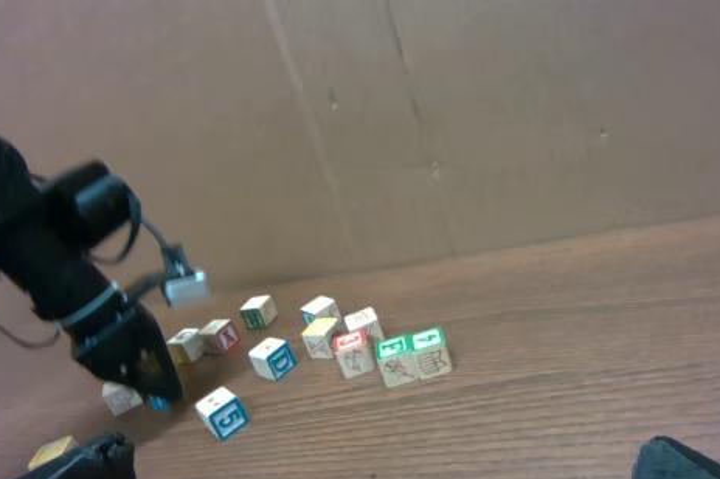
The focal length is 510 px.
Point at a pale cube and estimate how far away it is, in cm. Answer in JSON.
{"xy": [351, 348], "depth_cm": 46.3}
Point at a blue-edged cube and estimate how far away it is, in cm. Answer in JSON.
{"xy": [221, 410], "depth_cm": 44.0}
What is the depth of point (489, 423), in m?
0.366
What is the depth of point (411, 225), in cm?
65.5
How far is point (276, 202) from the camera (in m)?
0.701
